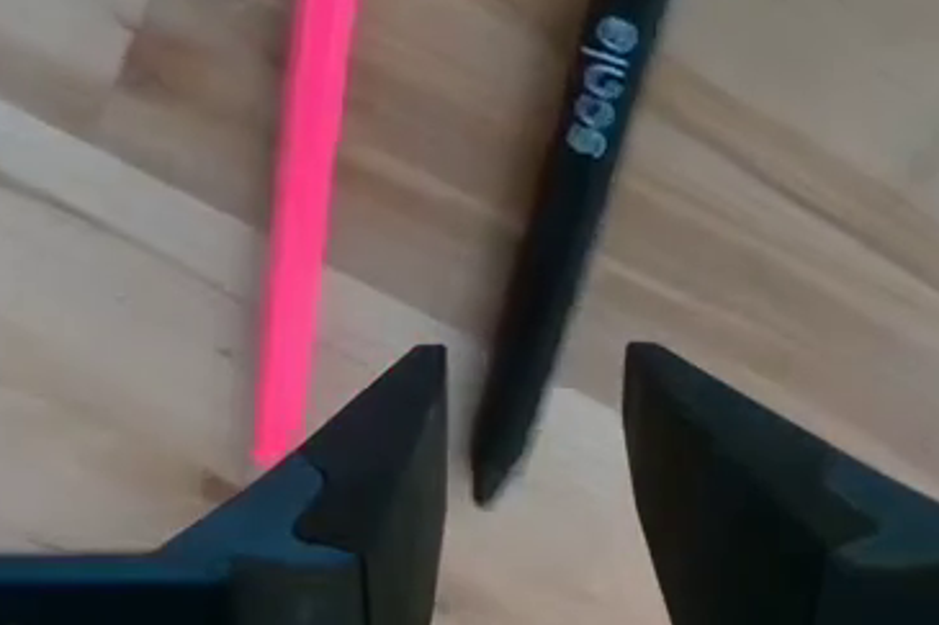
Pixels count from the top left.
1. Which way do you shift the gripper sideways to narrow the gap between it and the pink pencil at (315, 106)?
left
2. Camera directions only: what left/right, up/down and forward/back move takes the pink pencil at (315, 106) to the black pen at (580, 158)? [centimetres] No need to be exact. Count right and up and forward as positive.
[4, -1, 0]
